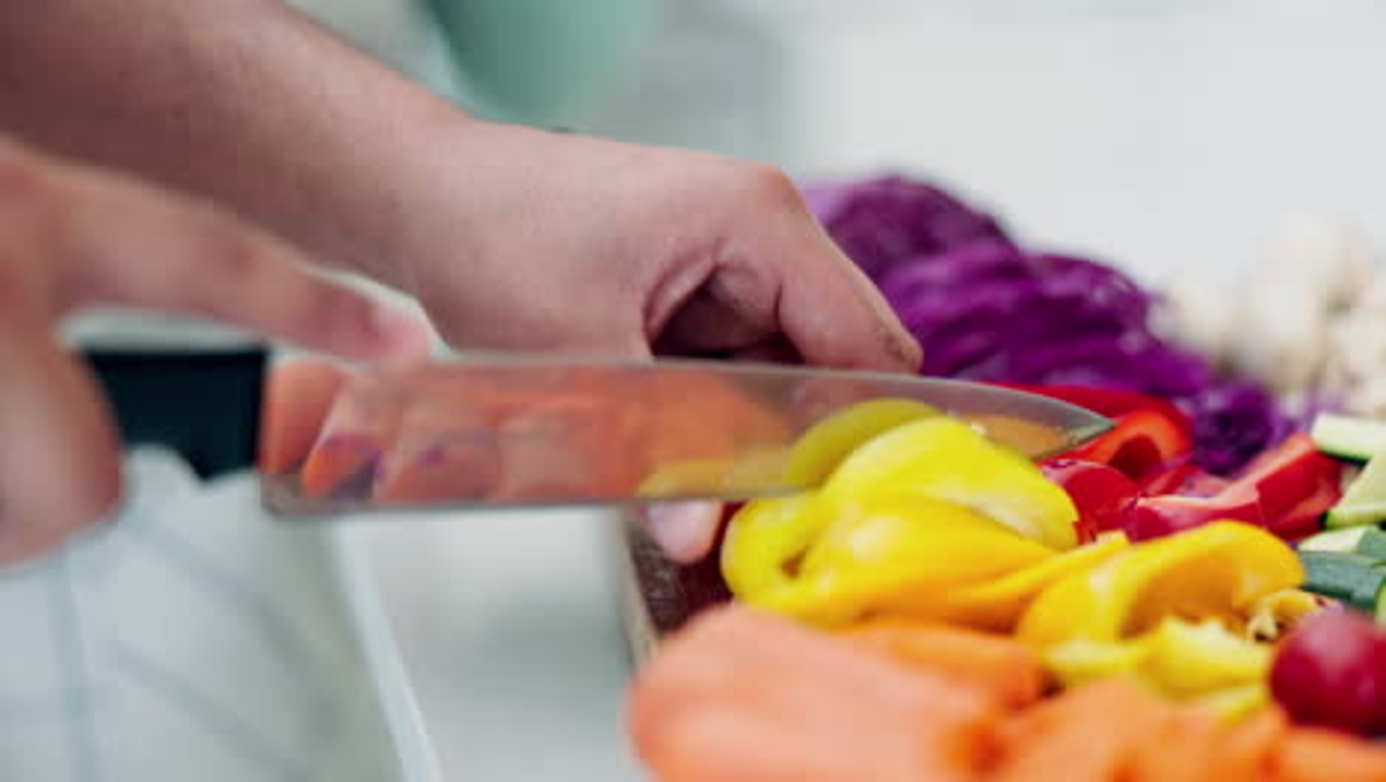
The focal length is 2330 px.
Q1. Is the point at column 759, row 194 or the yellow bell pepper at column 901, row 522 the nearer one?
A1. The yellow bell pepper at column 901, row 522

Q2. How much more distant from the viewpoint is the point at column 424, row 561 than the point at column 620, row 259?
A2. 103 mm

Q3. Could you work out the distance between the knife at column 522, row 428 and the point at column 759, row 194?
A3. 163 mm

Q4. the knife at column 522, row 428 further than 300 mm from cam
Yes or no?
A4. Yes

Q5. distance the point at column 424, row 561 and the yellow bell pepper at column 901, row 522
A5. 274 mm

